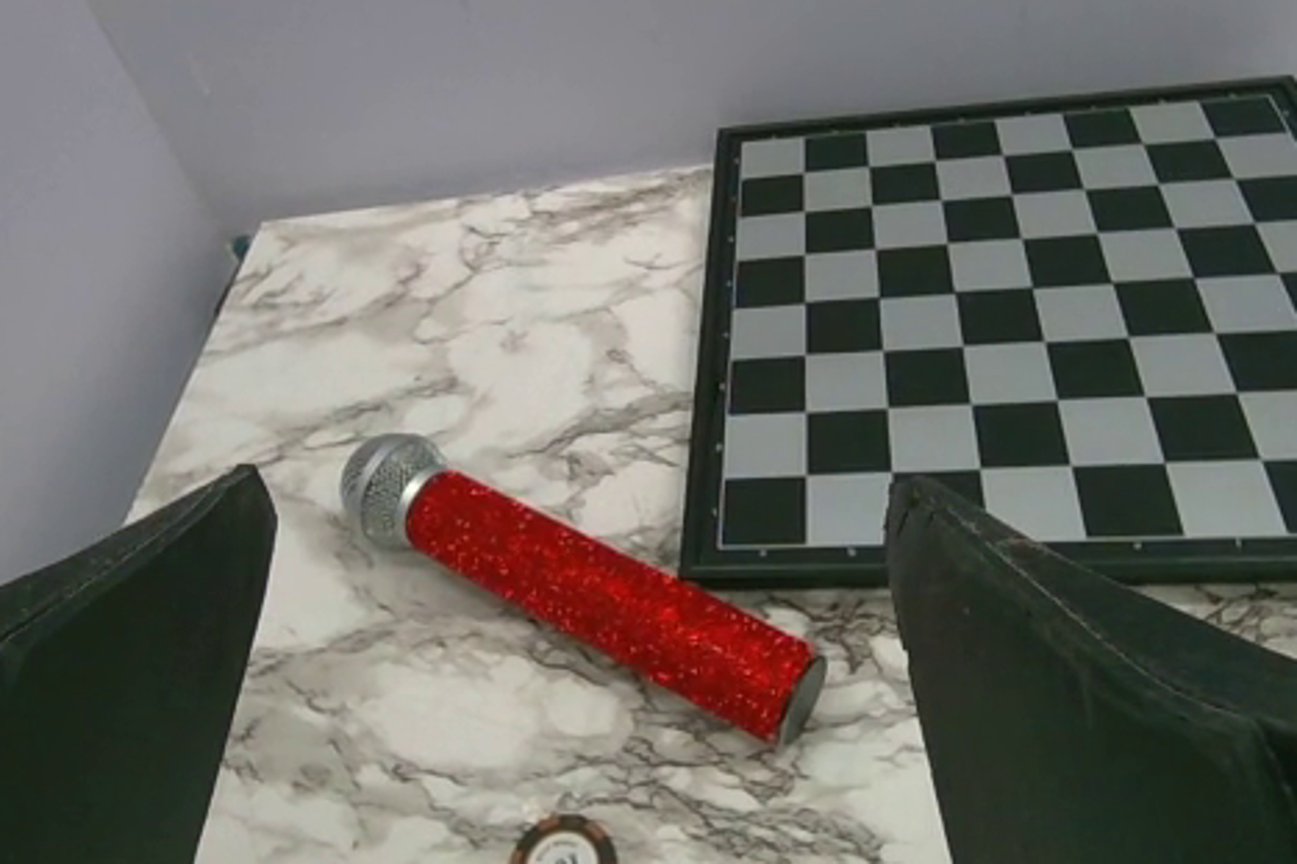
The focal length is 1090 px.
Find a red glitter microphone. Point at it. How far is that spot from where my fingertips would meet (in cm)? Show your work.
Where the fingertips would meet: pixel (574, 503), depth ≈ 14.9 cm
Red glitter microphone: pixel (754, 673), depth ≈ 38.6 cm
Forward = object depth − fingertip depth = 38.6 − 14.9 = 23.7 cm
Right of the fingertips ≈ 5.4 cm
Down from the fingertips ≈ 9.1 cm
Straight-line distance = √(forward² + right² + down²) = √(23.7² + 5.4² + 9.1²) = 26.0 cm
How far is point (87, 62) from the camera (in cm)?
61.8
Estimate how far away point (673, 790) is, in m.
0.399
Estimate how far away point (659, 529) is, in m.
0.483
